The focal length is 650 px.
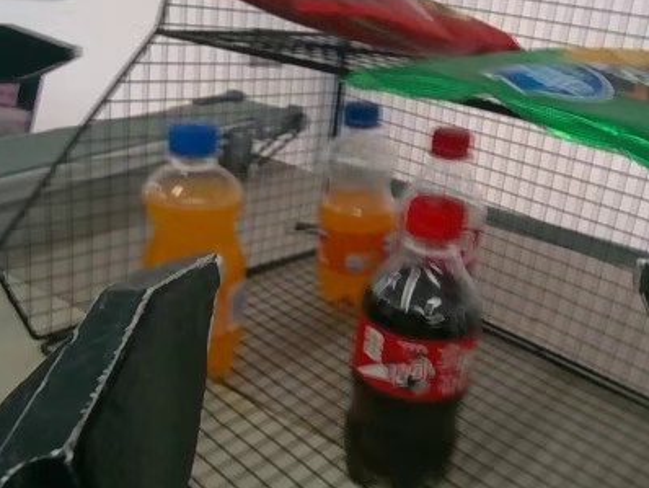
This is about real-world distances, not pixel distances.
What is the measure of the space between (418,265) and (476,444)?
0.431 ft

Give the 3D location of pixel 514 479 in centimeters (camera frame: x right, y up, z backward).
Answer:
(10.3, -12.7, -34.5)

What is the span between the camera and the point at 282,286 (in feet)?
1.680

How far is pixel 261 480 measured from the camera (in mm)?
344

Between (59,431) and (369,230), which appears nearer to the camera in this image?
(59,431)

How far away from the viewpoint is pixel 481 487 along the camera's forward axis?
13.38 inches

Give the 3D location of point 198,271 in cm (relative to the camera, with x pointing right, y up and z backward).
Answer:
(-1.8, -0.4, -9.6)

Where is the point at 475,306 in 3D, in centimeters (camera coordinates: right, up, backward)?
(7.2, -2.9, -30.2)

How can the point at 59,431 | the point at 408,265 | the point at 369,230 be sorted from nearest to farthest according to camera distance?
the point at 59,431
the point at 408,265
the point at 369,230

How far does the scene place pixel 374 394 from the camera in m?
0.308

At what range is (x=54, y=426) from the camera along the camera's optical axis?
63mm

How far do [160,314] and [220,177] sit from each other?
0.977 ft

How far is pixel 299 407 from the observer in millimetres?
389

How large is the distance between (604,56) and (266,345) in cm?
27.6

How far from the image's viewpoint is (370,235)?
46.2 cm

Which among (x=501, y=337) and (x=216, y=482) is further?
(x=501, y=337)

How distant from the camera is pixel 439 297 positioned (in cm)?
29.5

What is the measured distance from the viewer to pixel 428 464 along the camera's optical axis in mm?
324

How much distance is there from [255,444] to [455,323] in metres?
0.141

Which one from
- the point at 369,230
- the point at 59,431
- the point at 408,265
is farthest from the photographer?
the point at 369,230

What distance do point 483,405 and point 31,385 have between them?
1.195 feet

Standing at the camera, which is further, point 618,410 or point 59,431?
point 618,410

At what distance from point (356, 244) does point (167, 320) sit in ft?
1.266
